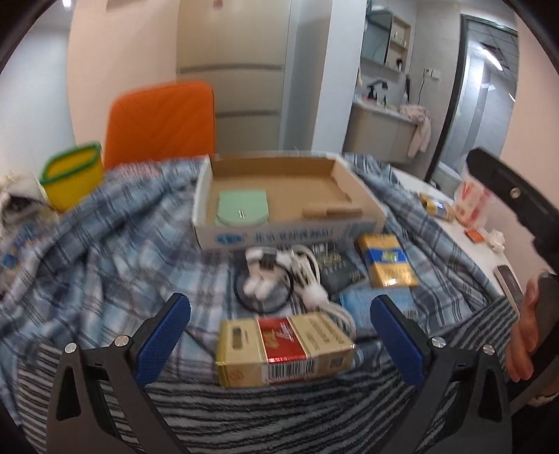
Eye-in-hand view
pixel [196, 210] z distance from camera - 0.226 metres
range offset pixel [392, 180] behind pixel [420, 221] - 0.140 metres
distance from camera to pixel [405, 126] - 1.303 metres
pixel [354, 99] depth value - 1.255 metres
